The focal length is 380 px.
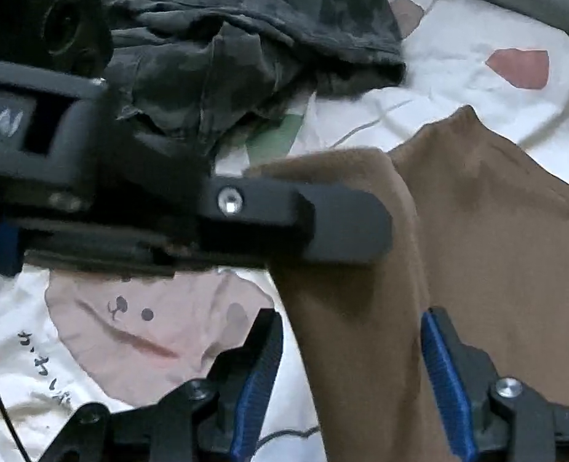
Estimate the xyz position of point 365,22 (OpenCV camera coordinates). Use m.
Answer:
(0.084, -0.236, 0.377)

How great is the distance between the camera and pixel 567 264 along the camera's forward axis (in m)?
0.23

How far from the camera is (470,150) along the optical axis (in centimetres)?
28.6

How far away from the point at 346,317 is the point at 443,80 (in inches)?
13.00

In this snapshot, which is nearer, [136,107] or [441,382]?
[441,382]

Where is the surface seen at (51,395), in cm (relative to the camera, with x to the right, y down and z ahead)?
(-21.2, 14.2, 26.7)

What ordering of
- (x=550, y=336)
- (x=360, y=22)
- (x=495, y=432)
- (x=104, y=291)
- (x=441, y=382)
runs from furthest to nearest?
(x=360, y=22) → (x=104, y=291) → (x=550, y=336) → (x=441, y=382) → (x=495, y=432)

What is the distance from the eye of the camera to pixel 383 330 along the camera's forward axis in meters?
0.11

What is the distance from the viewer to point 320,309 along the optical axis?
4.12 inches

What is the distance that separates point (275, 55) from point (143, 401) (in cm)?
32.4

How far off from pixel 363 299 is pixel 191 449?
64mm

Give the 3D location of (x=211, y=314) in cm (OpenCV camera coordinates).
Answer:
(-5.7, 6.2, 28.1)

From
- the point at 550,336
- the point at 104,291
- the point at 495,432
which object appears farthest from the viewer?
the point at 104,291

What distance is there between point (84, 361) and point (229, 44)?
0.983ft

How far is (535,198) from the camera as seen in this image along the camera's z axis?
0.851ft

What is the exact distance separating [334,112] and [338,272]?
0.29 m

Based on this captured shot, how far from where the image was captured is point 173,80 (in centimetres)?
31.2

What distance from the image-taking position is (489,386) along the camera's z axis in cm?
6.9

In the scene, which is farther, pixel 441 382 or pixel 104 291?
pixel 104 291

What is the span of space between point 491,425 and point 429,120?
1.008 feet

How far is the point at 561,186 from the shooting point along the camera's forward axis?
26.0cm

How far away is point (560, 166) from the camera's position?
0.28m
